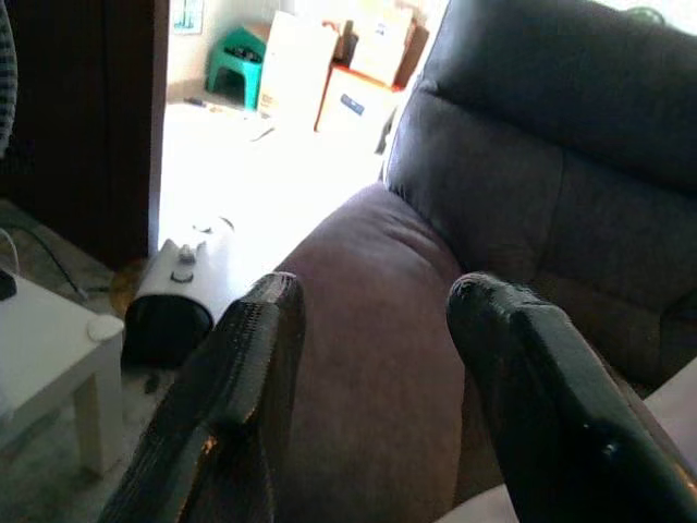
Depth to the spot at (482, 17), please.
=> 26.3 in.
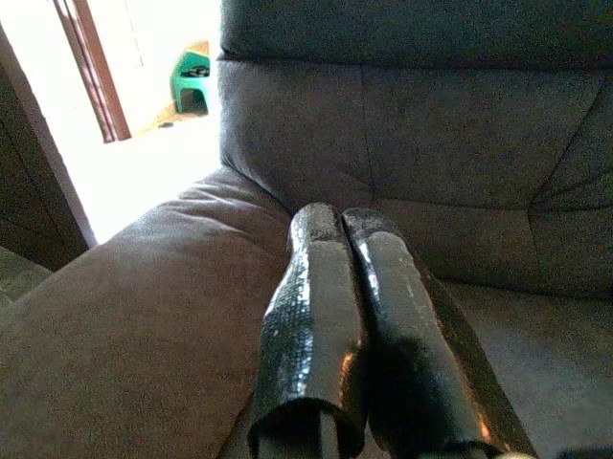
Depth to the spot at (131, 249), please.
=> 19.0 in.
